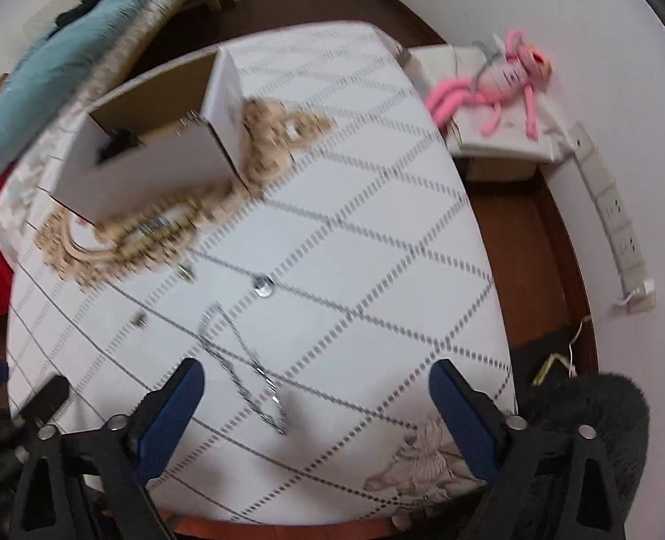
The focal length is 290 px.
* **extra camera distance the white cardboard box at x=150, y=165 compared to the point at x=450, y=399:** 9 centimeters
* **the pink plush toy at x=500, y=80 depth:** 51 centimeters
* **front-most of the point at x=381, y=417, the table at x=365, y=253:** The point at x=381, y=417
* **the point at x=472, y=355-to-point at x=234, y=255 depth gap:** 3 centimeters
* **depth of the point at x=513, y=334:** 59 centimeters
